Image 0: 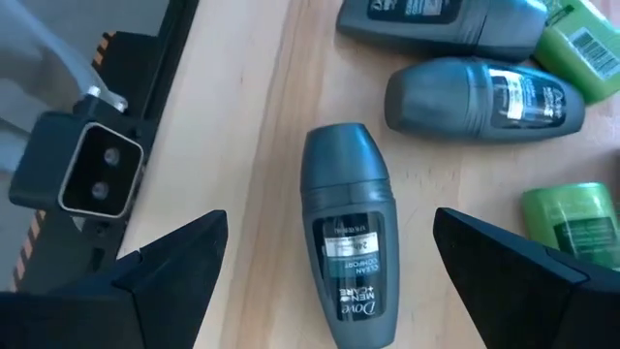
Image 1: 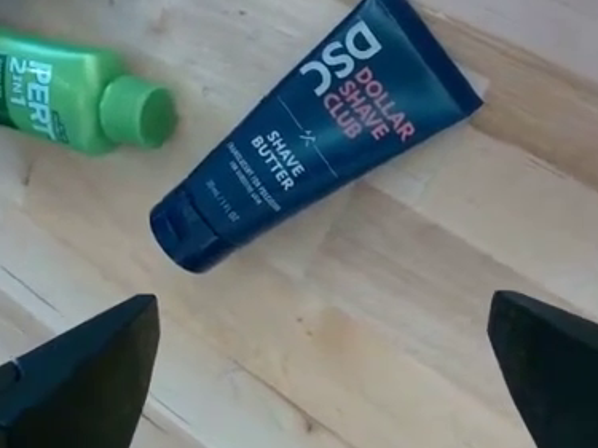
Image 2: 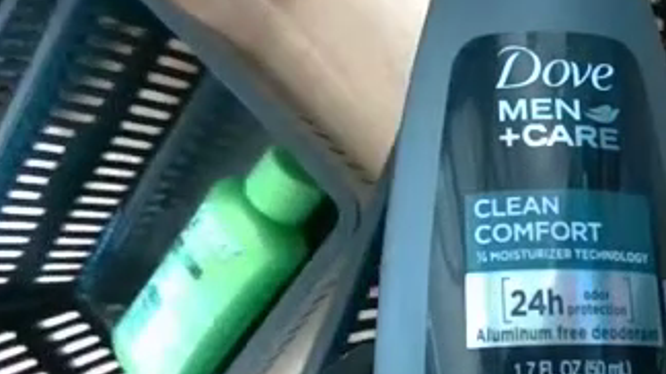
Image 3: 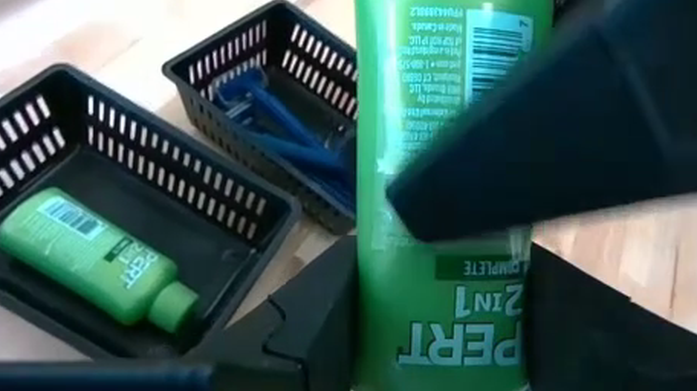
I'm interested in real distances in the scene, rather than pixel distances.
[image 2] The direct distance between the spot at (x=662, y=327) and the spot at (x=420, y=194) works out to 3.3 centimetres.
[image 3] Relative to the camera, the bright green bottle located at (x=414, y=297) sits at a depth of 8.6 centimetres.
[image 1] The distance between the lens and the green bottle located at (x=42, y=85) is 17.1 centimetres.
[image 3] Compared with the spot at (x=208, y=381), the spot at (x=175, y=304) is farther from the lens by 22.0 centimetres.
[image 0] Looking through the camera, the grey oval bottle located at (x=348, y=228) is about 14.2 centimetres away.
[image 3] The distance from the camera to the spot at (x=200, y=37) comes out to 38.5 centimetres.
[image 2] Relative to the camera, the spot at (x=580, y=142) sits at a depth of 7.6 centimetres.
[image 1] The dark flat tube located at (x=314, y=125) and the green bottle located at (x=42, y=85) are 9.3 centimetres apart.
